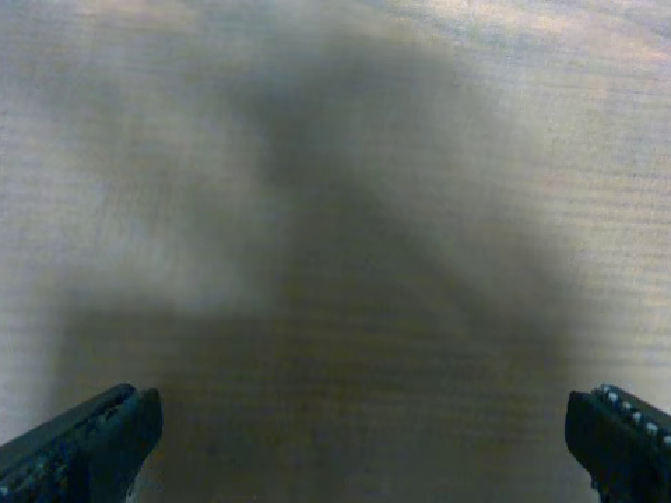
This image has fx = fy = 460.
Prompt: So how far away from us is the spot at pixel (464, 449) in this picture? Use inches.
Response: 4.2 inches

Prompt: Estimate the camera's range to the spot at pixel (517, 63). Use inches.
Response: 5.2 inches

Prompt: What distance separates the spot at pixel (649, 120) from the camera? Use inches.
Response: 5.1 inches

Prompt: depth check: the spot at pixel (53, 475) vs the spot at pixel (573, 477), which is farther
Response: The spot at pixel (573, 477)

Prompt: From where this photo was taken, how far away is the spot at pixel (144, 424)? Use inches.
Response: 3.8 inches

